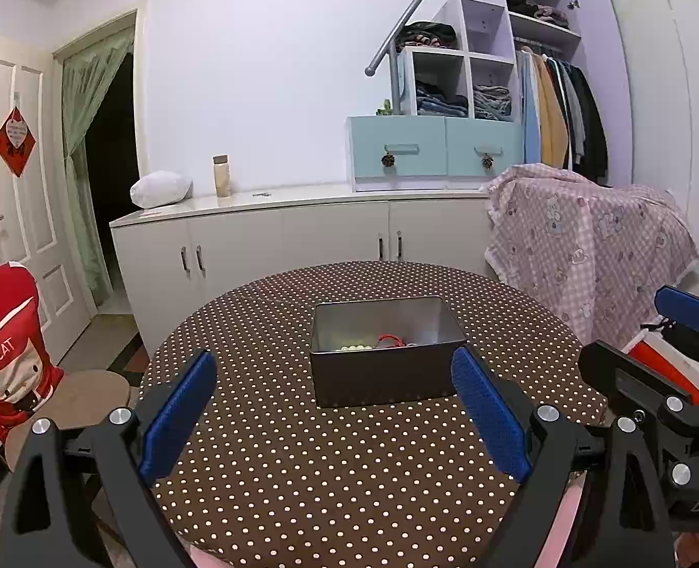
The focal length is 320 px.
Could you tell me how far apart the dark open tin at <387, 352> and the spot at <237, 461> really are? 16.0 cm
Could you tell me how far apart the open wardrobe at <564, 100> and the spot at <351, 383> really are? 144.6 cm
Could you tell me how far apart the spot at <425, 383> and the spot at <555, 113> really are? 131.8 cm
